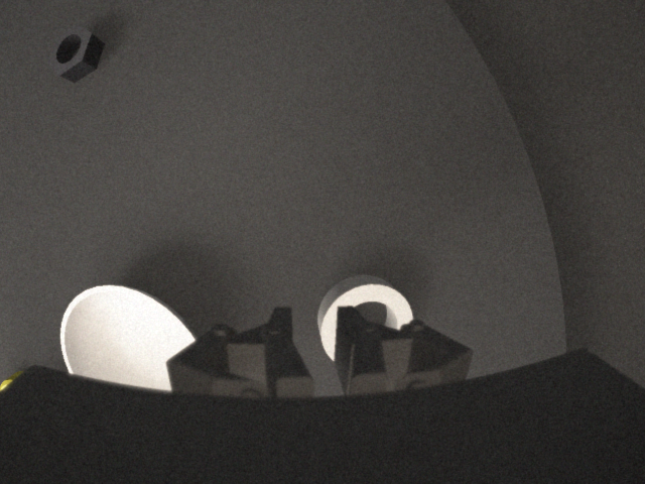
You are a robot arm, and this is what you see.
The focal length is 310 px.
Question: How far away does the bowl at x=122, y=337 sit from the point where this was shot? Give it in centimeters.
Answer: around 15.5 centimeters

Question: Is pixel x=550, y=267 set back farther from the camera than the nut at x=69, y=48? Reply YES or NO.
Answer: YES

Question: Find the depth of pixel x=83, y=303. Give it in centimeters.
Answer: around 13.0 centimeters

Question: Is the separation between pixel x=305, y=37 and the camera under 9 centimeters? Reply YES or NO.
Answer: NO

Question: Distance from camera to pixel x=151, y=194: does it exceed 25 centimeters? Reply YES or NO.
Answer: NO

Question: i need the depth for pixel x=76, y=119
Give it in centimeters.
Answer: around 13.6 centimeters

